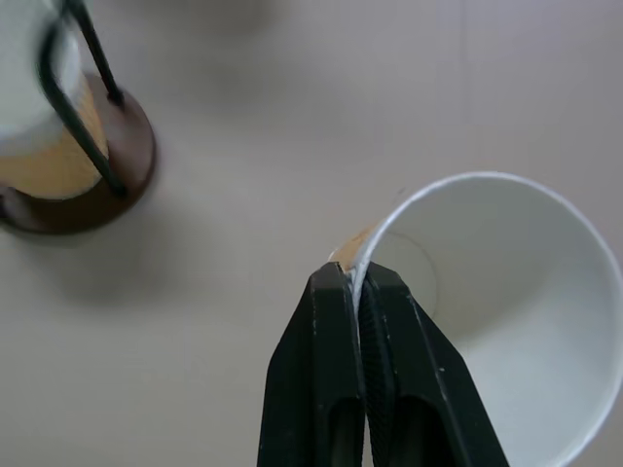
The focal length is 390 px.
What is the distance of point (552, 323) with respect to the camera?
0.348ft

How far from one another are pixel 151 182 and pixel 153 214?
21 millimetres

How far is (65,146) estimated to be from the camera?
176 mm

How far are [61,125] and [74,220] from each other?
0.264 feet

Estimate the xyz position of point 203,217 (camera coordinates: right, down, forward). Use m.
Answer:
(-0.066, -0.010, 0.247)

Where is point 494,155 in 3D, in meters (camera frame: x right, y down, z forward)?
(0.159, -0.066, 0.322)

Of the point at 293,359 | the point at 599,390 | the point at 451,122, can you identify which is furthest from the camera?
the point at 451,122

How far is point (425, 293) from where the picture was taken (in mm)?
156

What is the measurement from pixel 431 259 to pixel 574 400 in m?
0.06

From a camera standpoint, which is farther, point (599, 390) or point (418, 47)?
point (418, 47)

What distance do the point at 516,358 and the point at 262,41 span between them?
27.1cm

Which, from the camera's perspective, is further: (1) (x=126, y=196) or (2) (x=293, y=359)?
(1) (x=126, y=196)

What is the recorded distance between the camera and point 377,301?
2.88 inches

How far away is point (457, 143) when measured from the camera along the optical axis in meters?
0.32

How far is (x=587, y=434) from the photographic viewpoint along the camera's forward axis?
8.7 cm

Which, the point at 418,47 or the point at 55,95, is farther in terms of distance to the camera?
the point at 418,47

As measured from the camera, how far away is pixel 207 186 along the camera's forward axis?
9.93 inches

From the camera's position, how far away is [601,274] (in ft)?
0.31

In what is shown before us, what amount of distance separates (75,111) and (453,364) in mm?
158

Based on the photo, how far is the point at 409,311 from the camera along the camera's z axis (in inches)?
2.75

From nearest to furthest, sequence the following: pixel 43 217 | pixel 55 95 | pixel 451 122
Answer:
pixel 55 95, pixel 43 217, pixel 451 122

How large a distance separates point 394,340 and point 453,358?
0.01 m

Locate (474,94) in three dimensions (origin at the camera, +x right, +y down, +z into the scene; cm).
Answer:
(14.7, -12.1, 33.3)
